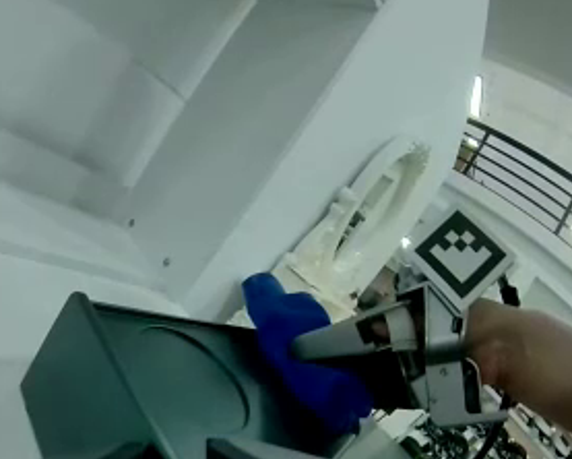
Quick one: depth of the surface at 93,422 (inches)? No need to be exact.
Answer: 4 in
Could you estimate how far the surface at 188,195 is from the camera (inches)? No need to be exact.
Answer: 18 in
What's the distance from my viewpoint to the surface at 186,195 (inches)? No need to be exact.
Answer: 19 in
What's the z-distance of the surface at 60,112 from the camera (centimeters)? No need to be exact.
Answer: 39 cm
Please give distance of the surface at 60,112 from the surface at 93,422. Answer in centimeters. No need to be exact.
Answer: 47 cm
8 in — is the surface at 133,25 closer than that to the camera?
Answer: no
